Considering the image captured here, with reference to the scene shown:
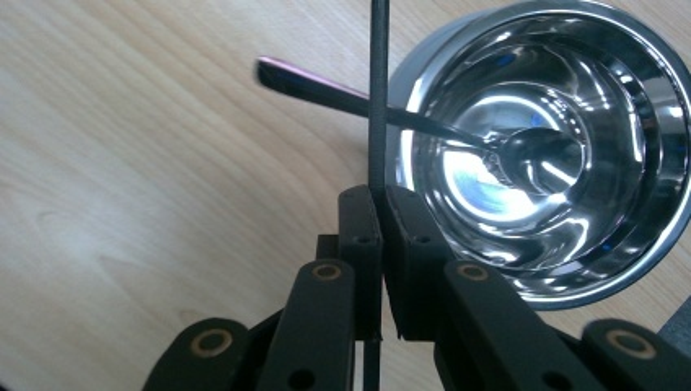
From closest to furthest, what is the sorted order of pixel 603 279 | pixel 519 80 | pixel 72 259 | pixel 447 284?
pixel 447 284 < pixel 603 279 < pixel 519 80 < pixel 72 259

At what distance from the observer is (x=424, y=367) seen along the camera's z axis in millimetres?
214

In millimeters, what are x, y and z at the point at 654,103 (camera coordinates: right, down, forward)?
(142, -42, 161)

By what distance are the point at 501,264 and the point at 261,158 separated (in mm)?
143

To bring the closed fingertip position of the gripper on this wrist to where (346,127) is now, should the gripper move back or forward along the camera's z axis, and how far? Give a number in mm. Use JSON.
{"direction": "forward", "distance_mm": 89}

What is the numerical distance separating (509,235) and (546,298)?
44 mm

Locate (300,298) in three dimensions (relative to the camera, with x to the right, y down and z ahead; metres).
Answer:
(-0.008, 0.019, 0.064)

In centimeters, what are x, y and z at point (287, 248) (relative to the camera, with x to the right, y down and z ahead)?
(-3.3, 3.1, 20.8)

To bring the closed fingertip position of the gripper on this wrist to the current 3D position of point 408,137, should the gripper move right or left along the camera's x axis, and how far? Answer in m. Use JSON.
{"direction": "right", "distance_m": 0.018}

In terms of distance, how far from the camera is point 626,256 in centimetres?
16.2

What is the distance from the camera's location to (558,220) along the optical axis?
0.634 ft

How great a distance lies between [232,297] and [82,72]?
154 millimetres

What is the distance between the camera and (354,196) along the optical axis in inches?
4.28

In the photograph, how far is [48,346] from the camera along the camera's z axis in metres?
0.212

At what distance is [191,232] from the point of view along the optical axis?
0.677 ft

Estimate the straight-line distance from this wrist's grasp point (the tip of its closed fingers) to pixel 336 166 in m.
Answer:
0.095

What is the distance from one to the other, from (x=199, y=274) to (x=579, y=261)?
8.06 inches

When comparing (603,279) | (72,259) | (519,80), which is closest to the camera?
(603,279)

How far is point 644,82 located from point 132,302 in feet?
0.956

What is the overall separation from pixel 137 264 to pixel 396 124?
171mm

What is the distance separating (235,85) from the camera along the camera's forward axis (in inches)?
7.84

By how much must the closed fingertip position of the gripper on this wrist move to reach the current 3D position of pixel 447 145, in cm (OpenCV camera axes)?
(4.8, -3.4, 8.4)

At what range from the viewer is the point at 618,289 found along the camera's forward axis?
0.159 metres

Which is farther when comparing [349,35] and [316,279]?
[349,35]

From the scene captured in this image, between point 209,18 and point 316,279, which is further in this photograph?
point 209,18

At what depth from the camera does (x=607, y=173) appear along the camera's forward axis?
18.4 centimetres

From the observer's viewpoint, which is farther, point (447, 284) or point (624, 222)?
point (624, 222)
